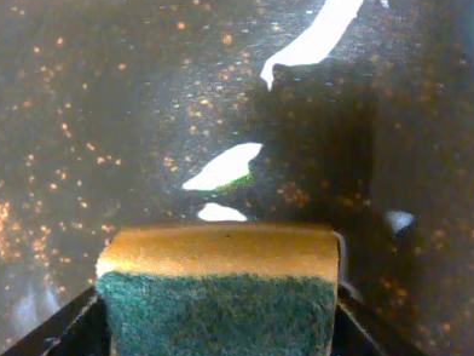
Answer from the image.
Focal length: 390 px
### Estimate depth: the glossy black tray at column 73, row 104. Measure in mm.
The glossy black tray at column 73, row 104 sits about 107 mm away.

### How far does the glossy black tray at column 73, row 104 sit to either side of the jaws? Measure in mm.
Close to 38 mm to the left.

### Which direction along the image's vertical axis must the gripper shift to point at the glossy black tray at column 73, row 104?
Looks like up.

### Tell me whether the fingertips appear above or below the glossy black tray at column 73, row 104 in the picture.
The fingertips appear below the glossy black tray at column 73, row 104 in the picture.

